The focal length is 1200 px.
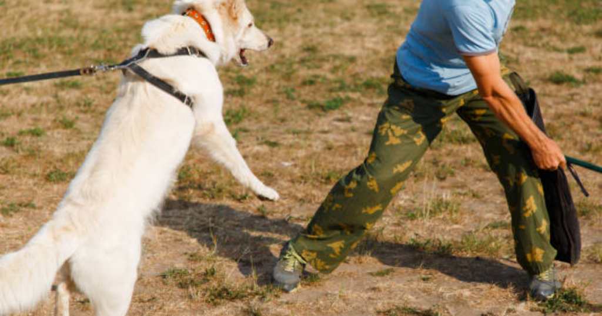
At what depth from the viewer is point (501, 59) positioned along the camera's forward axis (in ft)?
24.3

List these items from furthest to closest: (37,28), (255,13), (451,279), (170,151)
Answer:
(255,13)
(37,28)
(451,279)
(170,151)

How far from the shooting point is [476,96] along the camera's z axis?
6.73 metres

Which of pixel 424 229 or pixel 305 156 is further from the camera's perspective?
pixel 305 156

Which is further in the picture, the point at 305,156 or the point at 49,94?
the point at 49,94

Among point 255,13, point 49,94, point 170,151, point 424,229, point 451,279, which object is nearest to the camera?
point 170,151

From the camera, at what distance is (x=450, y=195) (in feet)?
33.9

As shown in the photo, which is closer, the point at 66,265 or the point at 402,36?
the point at 66,265

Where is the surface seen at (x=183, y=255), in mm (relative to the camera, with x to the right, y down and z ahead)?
(-808, 671, 8242)

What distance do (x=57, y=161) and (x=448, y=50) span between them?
5881 millimetres

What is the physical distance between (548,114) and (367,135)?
2582 millimetres

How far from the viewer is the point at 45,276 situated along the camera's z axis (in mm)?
4965

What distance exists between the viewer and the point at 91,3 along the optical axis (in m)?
26.5

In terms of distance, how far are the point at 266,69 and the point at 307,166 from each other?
751 centimetres

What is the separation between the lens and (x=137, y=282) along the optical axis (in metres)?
7.45

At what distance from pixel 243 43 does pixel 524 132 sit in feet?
9.79

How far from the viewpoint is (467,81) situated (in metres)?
6.55

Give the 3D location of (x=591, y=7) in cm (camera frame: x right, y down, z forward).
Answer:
(657, -340, 2722)

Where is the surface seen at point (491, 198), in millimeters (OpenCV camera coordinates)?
(1627, 349, 10289)

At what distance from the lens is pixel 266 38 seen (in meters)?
8.98

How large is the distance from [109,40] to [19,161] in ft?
32.7

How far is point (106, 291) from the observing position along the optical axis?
17.0 feet

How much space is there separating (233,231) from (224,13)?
1.86 m
